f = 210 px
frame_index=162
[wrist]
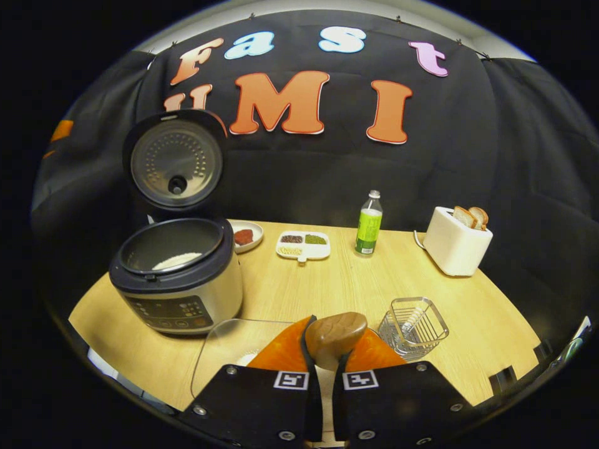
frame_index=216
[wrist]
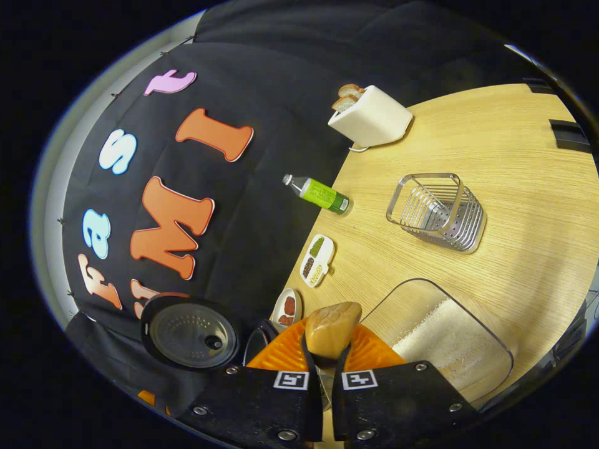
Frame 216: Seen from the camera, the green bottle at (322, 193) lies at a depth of 0.503 m.
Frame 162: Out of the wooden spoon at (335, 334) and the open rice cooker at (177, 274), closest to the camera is the wooden spoon.
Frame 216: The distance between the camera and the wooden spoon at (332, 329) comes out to 0.092 m.
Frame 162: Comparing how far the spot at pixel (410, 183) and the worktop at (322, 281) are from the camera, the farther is the spot at pixel (410, 183).
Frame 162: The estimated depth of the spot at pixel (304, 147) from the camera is 0.673 m.
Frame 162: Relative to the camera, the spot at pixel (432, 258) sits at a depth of 0.511 m.
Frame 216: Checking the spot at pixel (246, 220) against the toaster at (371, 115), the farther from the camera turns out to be the spot at pixel (246, 220).
